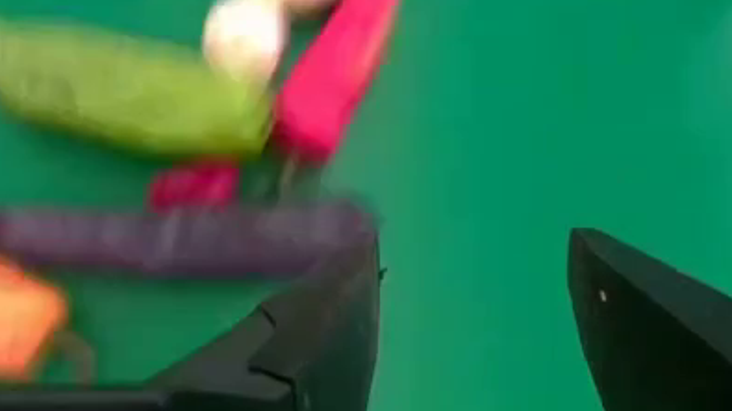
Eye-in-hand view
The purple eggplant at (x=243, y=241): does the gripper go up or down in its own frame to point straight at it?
down

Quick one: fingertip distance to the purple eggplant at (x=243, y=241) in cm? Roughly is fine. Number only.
16

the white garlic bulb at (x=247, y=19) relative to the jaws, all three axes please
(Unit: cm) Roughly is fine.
8 left; 2 up; 18 forward

